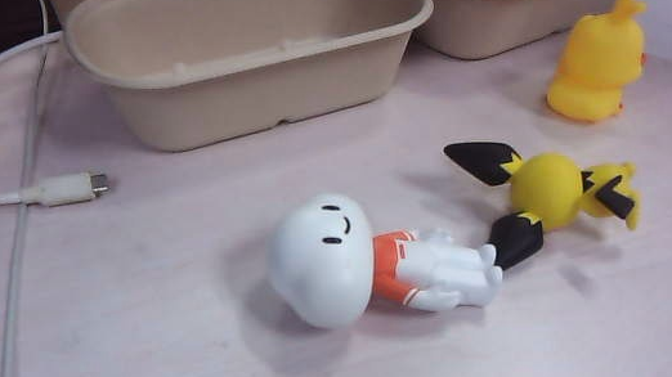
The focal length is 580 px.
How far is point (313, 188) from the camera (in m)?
0.277
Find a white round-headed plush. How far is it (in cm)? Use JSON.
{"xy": [325, 260], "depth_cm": 19.7}
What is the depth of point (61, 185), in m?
0.269
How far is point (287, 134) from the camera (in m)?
0.307
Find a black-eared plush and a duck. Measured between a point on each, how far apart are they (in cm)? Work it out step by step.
Black-eared plush: at (556, 188), depth ≈ 23.5 cm
Duck: at (597, 57), depth ≈ 28.8 cm
Offset across the image ≈ 8.4 cm
Depth offset = 28.8 - 23.5 = 5.3 cm
Total distance = √(offset across the image² + depth offset²) = √(8.4² + 5.3²) = 9.9 cm
